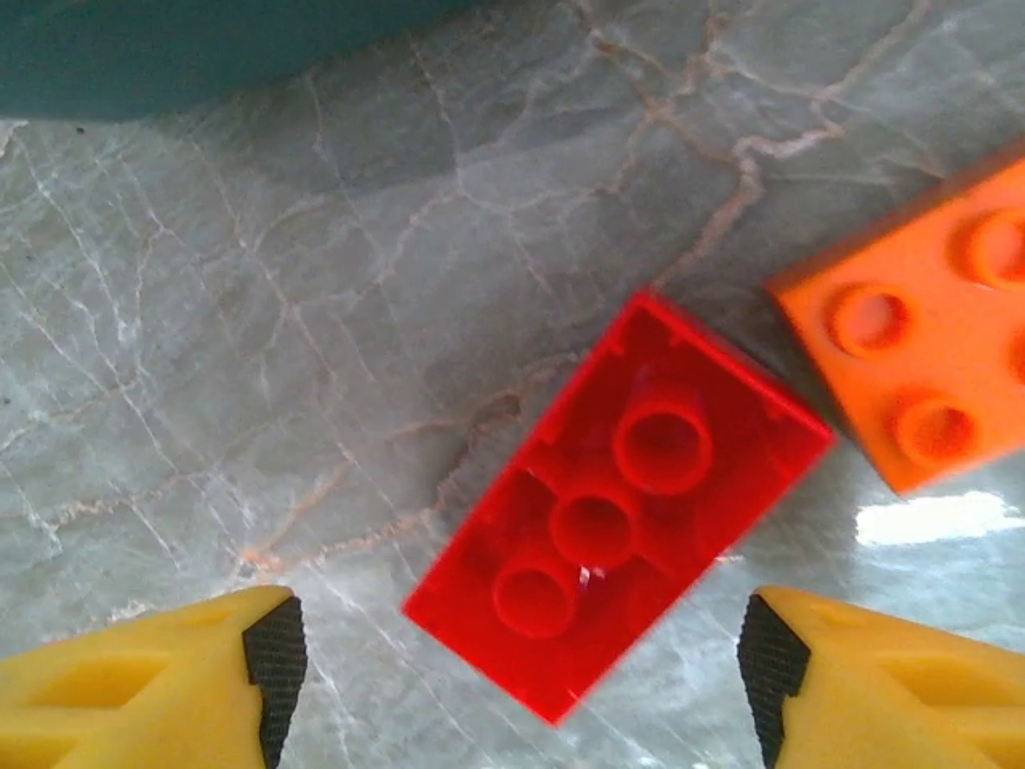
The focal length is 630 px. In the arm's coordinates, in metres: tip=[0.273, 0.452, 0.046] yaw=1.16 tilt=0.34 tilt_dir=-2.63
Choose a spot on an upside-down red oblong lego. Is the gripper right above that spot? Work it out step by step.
Upside-down red oblong lego: pixel (617, 505)
Where the gripper would land: (529, 598)
Error right in the picture ≈ 0.013 m
Error up in the picture ≈ 0.016 m
Picture right, in the arm's axes = (cos(yaw), sin(yaw)) = (cos(1.16), sin(1.16)) = (0.399, 0.917)
Picture up, in the arm's axes = (-sin(yaw), cos(yaw)) = (-0.917, 0.399)
Move = error right · picture right + error up · picture up = 0.013 · (0.399, 0.917) + 0.016 · (-0.917, 0.399) = (-0.009, 0.018) m
New position = tip + move = (0.273, 0.452) + (-0.009, 0.018) = (0.264, 0.470) m
Length of the move = √((-0.009)² + 0.018²) = 0.02012 m
Lined up (within 0.02 m)? 0.02012 ≥ 0.02, so no
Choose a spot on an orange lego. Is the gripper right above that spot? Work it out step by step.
Orange lego: pixel (929, 378)
Where the gripper would land: (529, 598)
Error right in the picture ≈ 0.051 m
Error up in the picture ≈ 0.038 m
Picture right, in the arm's axes = (cos(yaw), sin(yaw)) = (cos(1.16), sin(1.16)) = (0.399, 0.917)
Picture up, in the arm's axes = (-sin(yaw), cos(yaw)) = (-0.917, 0.399)
Move = error right · picture right + error up · picture up = 0.051 · (0.399, 0.917) + 0.038 · (-0.917, 0.399) = (-0.014, 0.062) m
New position = tip + move = (0.273, 0.452) + (-0.014, 0.062) = (0.259, 0.514) m
Length of the move = √((-0.014)² + 0.062²) = 0.064 m
Lined up (within 0.02 m)? 0.064 ≥ 0.02, so no
